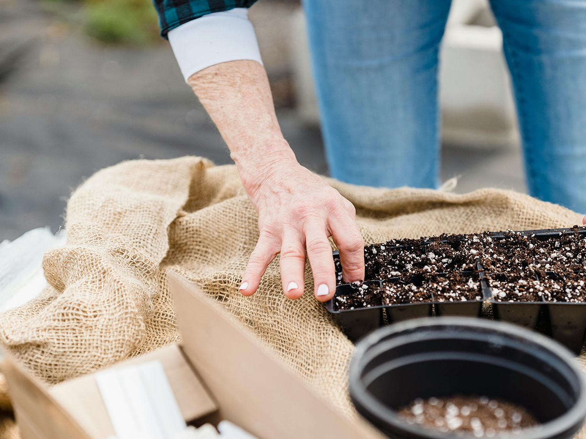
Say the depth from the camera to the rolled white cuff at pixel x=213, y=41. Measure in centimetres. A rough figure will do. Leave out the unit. 90
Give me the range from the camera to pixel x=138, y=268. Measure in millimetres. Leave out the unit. 866
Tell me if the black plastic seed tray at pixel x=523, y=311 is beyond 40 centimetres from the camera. Yes
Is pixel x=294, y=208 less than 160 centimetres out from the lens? Yes
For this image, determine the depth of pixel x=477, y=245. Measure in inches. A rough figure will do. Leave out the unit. 33
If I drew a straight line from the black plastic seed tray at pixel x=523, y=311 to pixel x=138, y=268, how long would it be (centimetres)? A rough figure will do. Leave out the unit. 36
